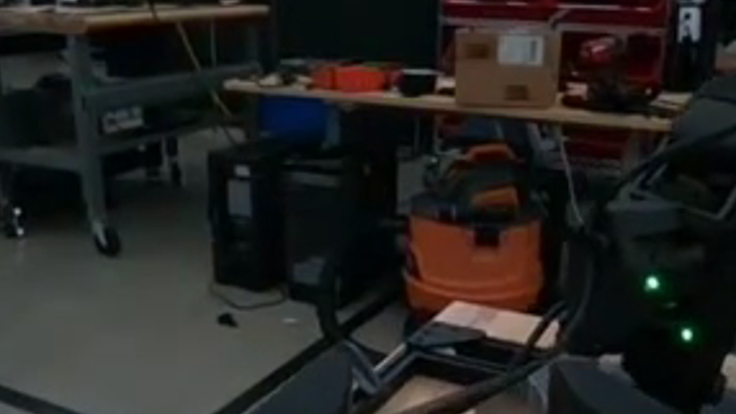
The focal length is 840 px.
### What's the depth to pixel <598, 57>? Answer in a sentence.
It's about 2.84 metres away.

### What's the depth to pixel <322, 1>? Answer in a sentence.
It's about 5.03 metres away.

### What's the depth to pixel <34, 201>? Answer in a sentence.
It's about 4.00 metres away.

